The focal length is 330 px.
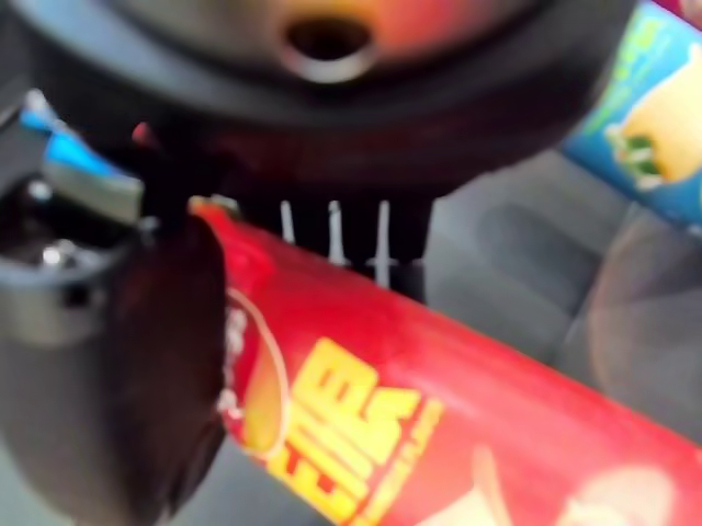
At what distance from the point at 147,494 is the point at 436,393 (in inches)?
2.73

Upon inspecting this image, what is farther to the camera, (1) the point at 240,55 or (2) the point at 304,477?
(2) the point at 304,477

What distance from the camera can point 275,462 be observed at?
85 millimetres

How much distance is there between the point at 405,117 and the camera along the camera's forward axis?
50mm

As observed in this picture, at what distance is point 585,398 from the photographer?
3.04 inches

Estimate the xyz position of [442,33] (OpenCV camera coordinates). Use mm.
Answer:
(12, -31, 43)

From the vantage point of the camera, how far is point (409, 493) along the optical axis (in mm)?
77

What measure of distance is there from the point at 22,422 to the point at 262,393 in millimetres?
47

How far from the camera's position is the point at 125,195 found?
0.06 meters

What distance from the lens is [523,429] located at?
0.248 feet

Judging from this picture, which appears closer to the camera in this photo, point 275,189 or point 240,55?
point 240,55

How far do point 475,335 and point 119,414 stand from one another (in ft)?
0.27

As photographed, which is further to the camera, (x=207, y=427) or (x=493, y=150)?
(x=207, y=427)

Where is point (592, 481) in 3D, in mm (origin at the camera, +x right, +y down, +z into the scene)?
(50, 43, 68)

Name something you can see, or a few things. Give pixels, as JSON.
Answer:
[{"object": "blue packet", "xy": [646, 130]}]

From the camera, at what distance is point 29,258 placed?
0.214 feet

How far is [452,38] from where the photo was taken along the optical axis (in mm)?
43

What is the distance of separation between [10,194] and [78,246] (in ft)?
0.08
